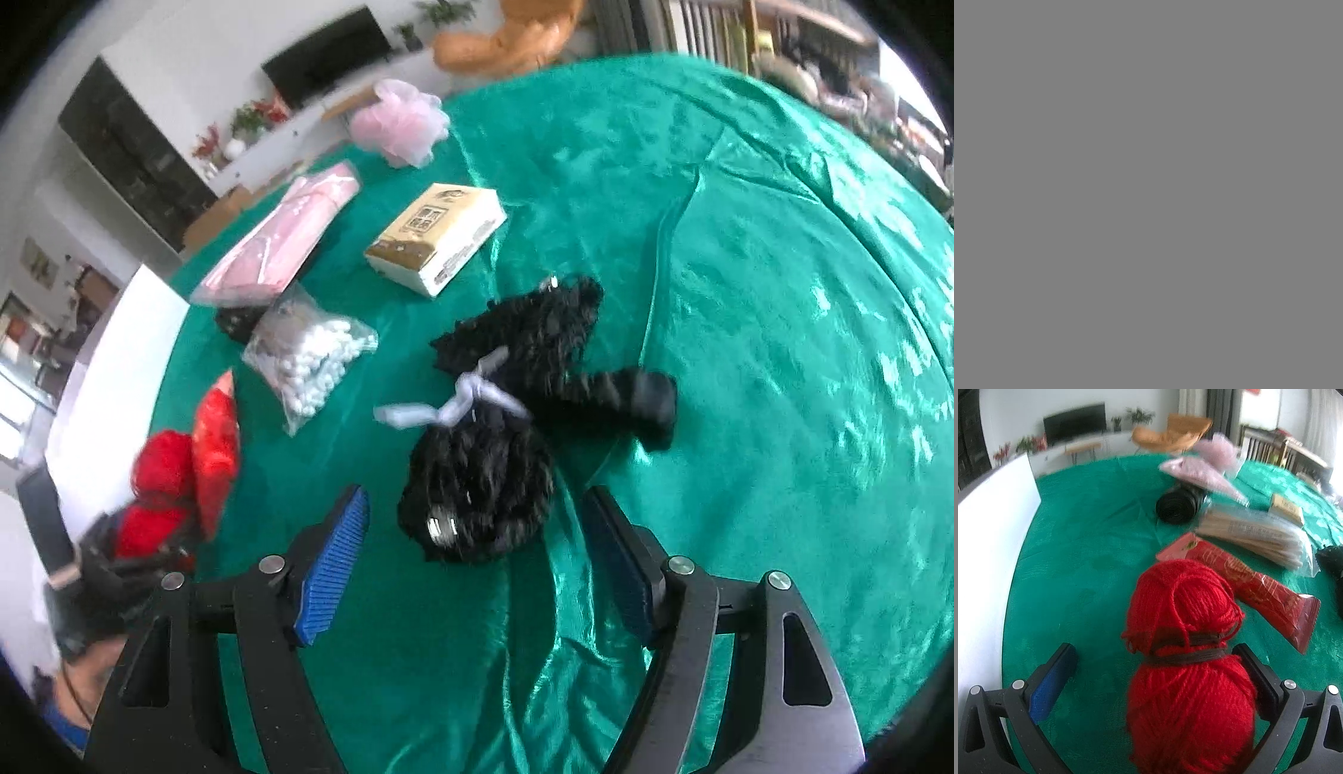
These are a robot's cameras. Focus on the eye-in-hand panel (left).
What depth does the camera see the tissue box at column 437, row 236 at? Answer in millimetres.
194 millimetres

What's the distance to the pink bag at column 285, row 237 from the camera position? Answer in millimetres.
240 millimetres

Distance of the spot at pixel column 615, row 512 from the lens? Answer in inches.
3.7 inches

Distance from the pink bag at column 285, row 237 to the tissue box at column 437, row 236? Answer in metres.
0.136 metres

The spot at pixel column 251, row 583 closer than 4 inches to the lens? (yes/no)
yes

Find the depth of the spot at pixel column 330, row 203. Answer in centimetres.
27.1 centimetres

